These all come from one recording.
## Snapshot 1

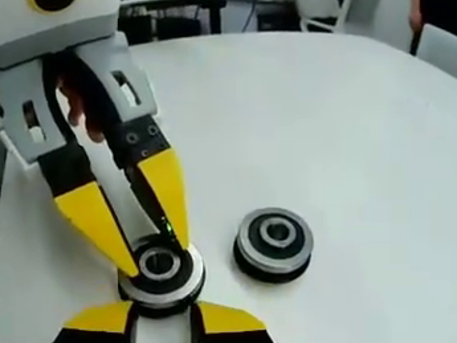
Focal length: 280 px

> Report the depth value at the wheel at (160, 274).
About 12.0 cm.
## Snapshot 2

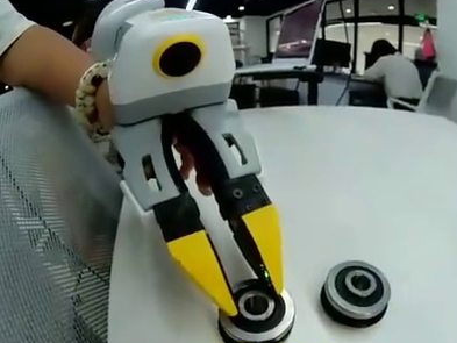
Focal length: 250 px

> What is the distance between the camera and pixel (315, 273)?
About 15.1 cm.
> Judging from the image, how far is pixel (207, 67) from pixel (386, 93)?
About 209.2 cm.
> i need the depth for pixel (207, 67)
About 12.2 cm.
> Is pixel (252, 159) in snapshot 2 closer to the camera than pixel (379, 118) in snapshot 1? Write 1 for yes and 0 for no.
1
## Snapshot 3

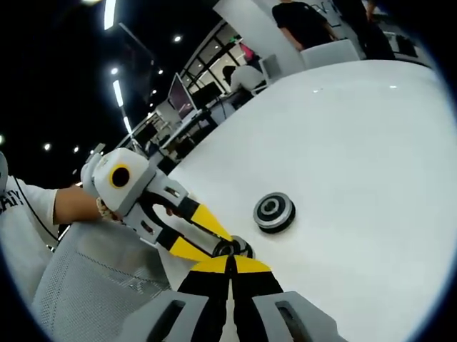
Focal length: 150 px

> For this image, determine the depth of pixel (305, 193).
About 15.5 cm.
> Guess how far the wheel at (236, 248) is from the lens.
About 13.2 cm.
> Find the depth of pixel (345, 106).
About 21.4 cm.
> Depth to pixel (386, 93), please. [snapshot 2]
About 166.0 cm.
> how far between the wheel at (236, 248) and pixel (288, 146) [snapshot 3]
About 18.7 cm.
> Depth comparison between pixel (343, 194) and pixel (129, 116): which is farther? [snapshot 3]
Pixel (129, 116).
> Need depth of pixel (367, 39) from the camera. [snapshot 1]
About 90.4 cm.
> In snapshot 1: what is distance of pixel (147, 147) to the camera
About 12.8 cm.
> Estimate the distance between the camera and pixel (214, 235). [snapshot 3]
About 14.6 cm.
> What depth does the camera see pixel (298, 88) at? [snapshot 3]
About 47.2 cm.
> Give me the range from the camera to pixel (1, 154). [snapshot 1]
About 22.9 cm.
